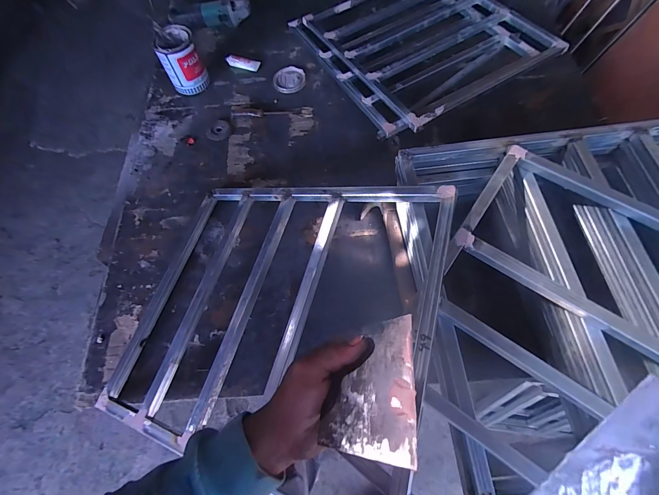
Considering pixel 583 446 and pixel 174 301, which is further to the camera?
pixel 174 301

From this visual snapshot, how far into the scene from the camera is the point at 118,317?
656 mm

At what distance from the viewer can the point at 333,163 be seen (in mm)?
793

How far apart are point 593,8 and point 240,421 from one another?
1.664 metres

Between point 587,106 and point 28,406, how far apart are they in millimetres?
2280

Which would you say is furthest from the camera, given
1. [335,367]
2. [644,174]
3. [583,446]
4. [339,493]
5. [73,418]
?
[73,418]

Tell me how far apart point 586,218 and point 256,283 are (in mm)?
593

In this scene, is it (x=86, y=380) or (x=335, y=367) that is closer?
(x=335, y=367)

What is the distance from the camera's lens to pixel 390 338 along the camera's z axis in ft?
1.001

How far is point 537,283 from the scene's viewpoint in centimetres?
45.5

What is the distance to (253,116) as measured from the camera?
85.2 centimetres

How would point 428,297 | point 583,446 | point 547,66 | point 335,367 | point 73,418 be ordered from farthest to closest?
1. point 73,418
2. point 547,66
3. point 428,297
4. point 335,367
5. point 583,446

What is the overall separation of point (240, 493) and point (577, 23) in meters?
1.718

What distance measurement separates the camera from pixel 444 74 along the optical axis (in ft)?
2.839

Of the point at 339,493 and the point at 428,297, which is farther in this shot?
the point at 339,493

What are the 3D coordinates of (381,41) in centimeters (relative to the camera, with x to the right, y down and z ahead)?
(14.6, -58.0, 89.3)

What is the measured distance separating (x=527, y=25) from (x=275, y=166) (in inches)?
30.99

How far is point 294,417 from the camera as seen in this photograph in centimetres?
28.5

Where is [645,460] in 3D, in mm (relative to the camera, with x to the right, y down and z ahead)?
(189, 127, 190)

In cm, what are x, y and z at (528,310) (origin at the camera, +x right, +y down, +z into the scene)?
(37.4, 11.8, 59.6)

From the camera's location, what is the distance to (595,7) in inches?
44.18

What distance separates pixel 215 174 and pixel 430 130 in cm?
55.1

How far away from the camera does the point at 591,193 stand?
511 millimetres
